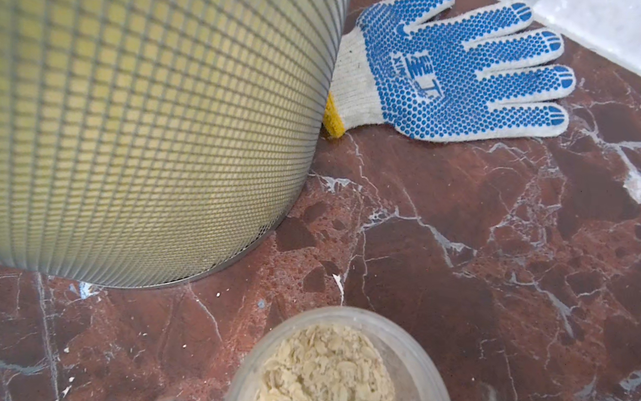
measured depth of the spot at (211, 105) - 10.4cm
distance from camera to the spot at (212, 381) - 20.1cm
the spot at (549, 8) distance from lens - 33.1cm
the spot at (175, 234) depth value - 14.9cm
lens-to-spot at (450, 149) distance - 26.4cm
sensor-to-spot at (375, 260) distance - 23.1cm
